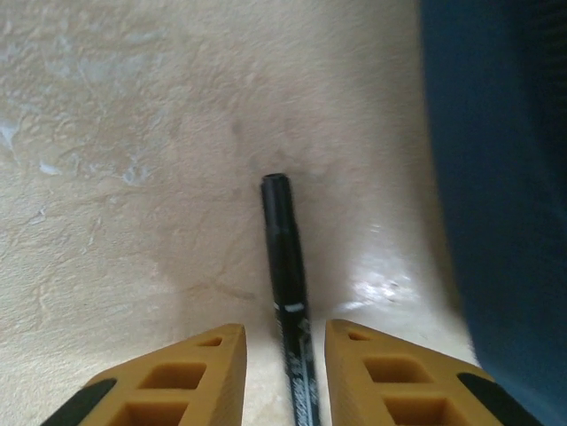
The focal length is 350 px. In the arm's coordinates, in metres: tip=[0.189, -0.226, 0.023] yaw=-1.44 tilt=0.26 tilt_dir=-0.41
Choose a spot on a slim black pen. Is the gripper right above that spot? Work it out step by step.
Slim black pen: at (283, 257)
Where the gripper would land: (282, 335)
Error right in the picture ~ 0.000 m
Error up in the picture ~ 0.022 m
Picture right, in the arm's axes = (cos(yaw), sin(yaw)) = (cos(-1.44), sin(-1.44)) = (0.130, -0.991)
Picture up, in the arm's axes = (-sin(yaw), cos(yaw)) = (0.991, 0.130)
Move = error right * picture right + error up * picture up = 0.000 * (0.130, -0.991) + 0.022 * (0.991, 0.130) = (0.022, 0.003) m
Target = tip + move = (0.189, -0.226) + (0.022, 0.003) = (0.211, -0.223) m
Length of the move = sqrt(0.022**2 + 0.003**2) = 0.022 m
Lined up (within 0.02 m)? 0.022 >= 0.02, so no
